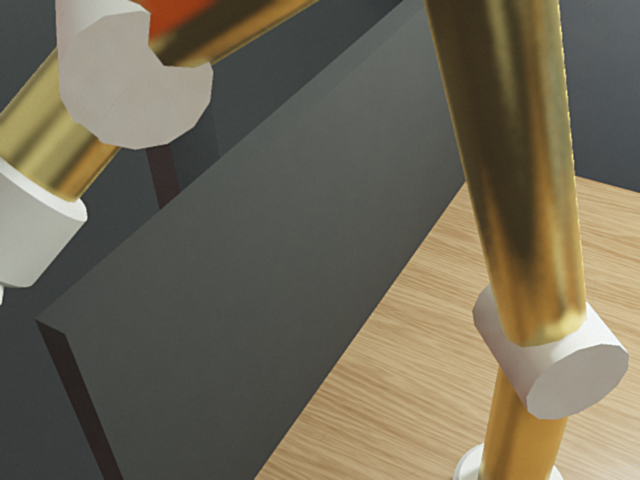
From this vantage point, how far off is pixel 5,156, in mm? Leave out the unit.
Answer:
304
Say the depth of pixel 118,201. Measure in mm. Leave out the unit.
Answer:
2333
How much distance lies between pixel 78,0 and pixel 447,9, point to point, in mm? Leave out the unit.
Answer:
154
Has pixel 522,461 got more than 1000 mm of space between it and the camera?
Answer:
No
Need to know if pixel 47,430 is further from the camera than pixel 569,68.
Answer:
Yes
